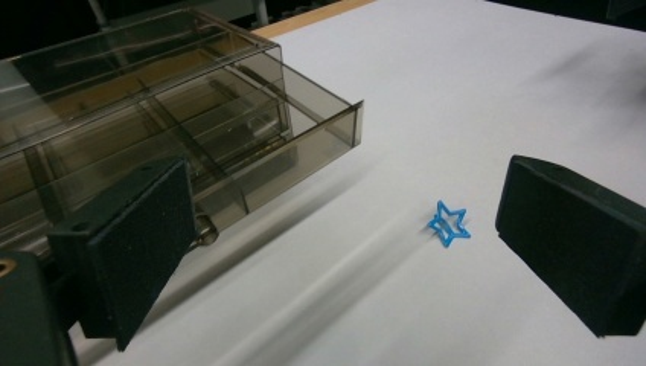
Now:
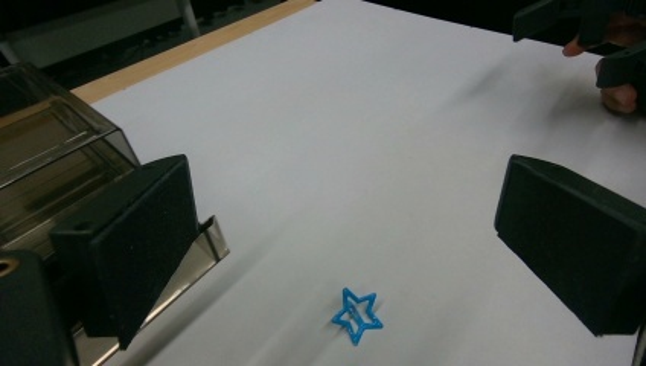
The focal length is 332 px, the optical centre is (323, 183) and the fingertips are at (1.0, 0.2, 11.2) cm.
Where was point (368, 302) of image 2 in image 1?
[458, 216]
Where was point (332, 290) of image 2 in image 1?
[425, 207]
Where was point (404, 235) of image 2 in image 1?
[489, 173]
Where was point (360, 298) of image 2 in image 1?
[451, 211]
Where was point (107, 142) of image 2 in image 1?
[268, 55]
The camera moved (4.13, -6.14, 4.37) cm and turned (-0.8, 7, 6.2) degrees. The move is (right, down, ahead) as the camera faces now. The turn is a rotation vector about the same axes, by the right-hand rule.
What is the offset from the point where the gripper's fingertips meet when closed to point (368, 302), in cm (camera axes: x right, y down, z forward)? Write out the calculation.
Same point in image 1: (458, 216)
Lens distortion: small
With the camera's turn undone = (458, 216) rotated by (0.8, -7, -6.2) degrees = (415, 198)
Disparity in y = 198 - 302 = -104 px
Pixels from centre = 198 - 183 = 15 px
Depth = (focal length * move down - pixels from centre * move ahead) / disparity = (332 * (-6.14) - 15 * 4.37) / (-104) = (-2038.48 - 65.55) / (-104) = -2104.03 / (-104) = 20.2 cm
Right of the camera = (x - centre x) * depth / focal length = (368 - 323) * 20.2 / 332 = 2.7 cm
Down from the camera = (y - centre y) * depth / focal length = (302 - 183) * 20.2 / 332 = 7.2 cm
Offset = (right, down, depth) - fingertips = (2.7, 7.2, 20.2) - (1.0, 0.2, 11.2) = (1.7, 7.0, 9.0) cm
Between the fingers? no
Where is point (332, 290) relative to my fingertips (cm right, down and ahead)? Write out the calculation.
Same point in image 1: (425, 207)
Lens distortion: small
With the camera's turn undone = (425, 207) rotated by (0.8, -7, -6.2) degrees = (384, 193)
Disparity in y = 193 - 290 = -97 px
Pixels from centre = 193 - 183 = 10 px
Depth = (focal length * move down - pixels from centre * move ahead) / disparity = (332 * (-6.14) - 10 * 4.37) / (-97) = (-2038.48 - 43.7) / (-97) = -2082.18 / (-97) = 21.5 cm
Right of the camera = (x - centre x) * depth / focal length = (332 - 323) * 21.5 / 332 = 0.6 cm
Down from the camera = (y - centre y) * depth / focal length = (290 - 183) * 21.5 / 332 = 6.9 cm
Offset = (right, down, depth) - fingertips = (0.6, 6.9, 21.5) - (1.0, 0.2, 11.2) = (-0.4, 6.7, 10.3) cm
Between the fingers? no
